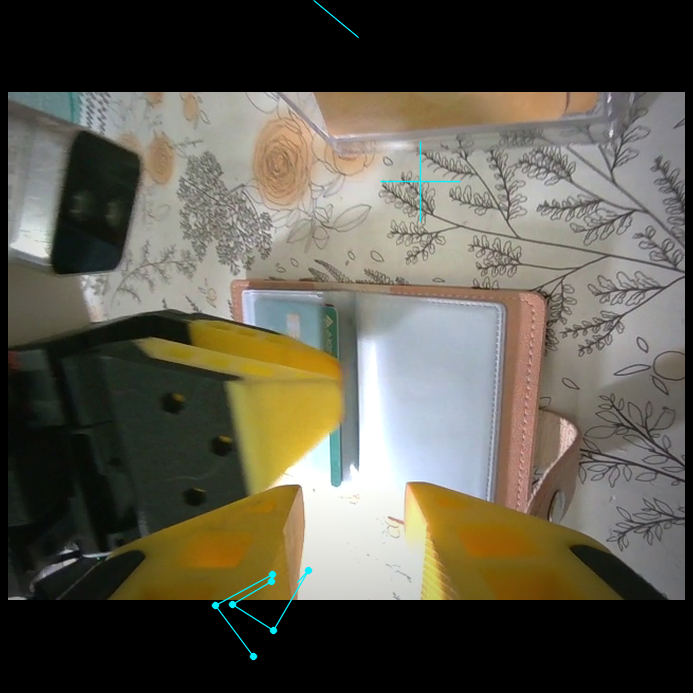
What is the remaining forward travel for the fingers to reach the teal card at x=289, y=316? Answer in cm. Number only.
11
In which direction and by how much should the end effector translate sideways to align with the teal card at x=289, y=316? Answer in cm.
left: 3
